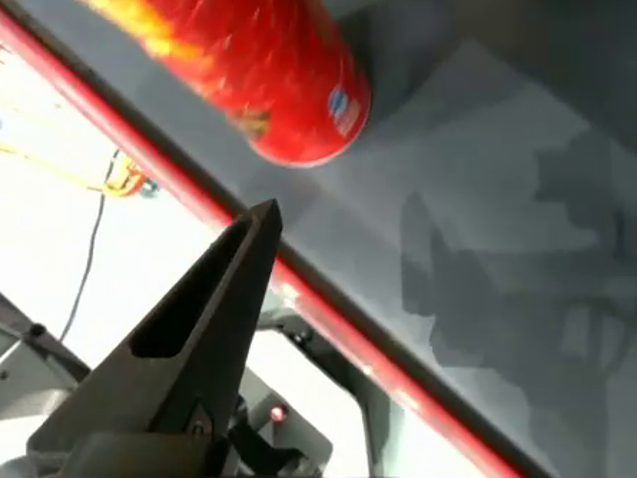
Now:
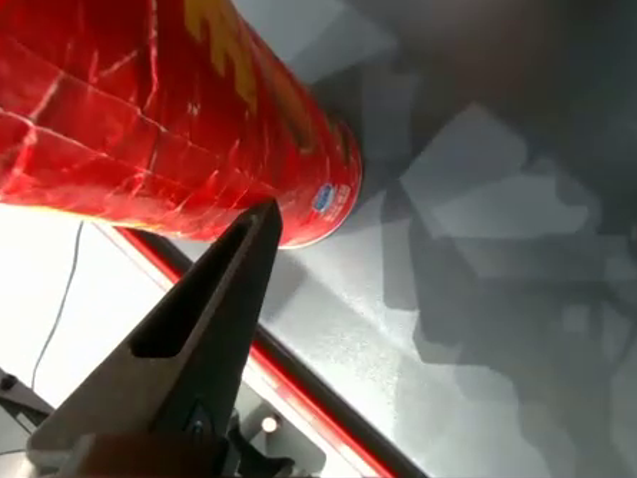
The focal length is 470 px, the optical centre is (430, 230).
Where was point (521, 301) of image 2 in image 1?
[519, 217]
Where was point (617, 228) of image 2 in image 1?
[608, 152]
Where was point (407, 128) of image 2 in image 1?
[415, 63]
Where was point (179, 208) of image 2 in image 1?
[222, 45]
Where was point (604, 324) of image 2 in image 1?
[596, 238]
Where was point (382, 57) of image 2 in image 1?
[395, 2]
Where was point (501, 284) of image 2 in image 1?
[500, 201]
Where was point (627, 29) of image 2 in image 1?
out of view
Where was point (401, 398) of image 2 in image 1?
[406, 305]
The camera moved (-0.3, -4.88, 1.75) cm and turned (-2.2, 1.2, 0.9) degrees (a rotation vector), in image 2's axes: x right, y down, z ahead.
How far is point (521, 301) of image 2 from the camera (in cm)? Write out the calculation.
Match in image 1: (519, 217)
Lens distortion: small
Without the rotation = (519, 217) rotated by (2.2, -1.2, -0.9) degrees = (509, 198)
Parallax in y = 198 − 301 = -103 px
Pixels from centre = 198 − 230 = -32 px
Depth = (focal length × move down − pixels from centre × move ahead) ÷ parallax = (470 × (-4.88) − (-32) × 1.75) ÷ (-103) = (-2293.6 − (-56)) ÷ (-103) = -2237.6 ÷ (-103) = 21.7 cm
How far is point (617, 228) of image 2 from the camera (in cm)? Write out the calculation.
Match in image 1: (608, 152)
Lens distortion: small
Without the rotation = (608, 152) rotated by (2.2, -1.2, -0.9) degrees = (597, 131)
Parallax in y = 131 − 228 = -97 px
Pixels from centre = 131 − 230 = -99 px
Depth = (focal length × move down − pixels from centre × move ahead) ÷ parallax = (470 × (-4.88) − (-99) × 1.75) ÷ (-97) = (-2293.6 − (-173.25)) ÷ (-97) = -2120.35 ÷ (-97) = 21.9 cm
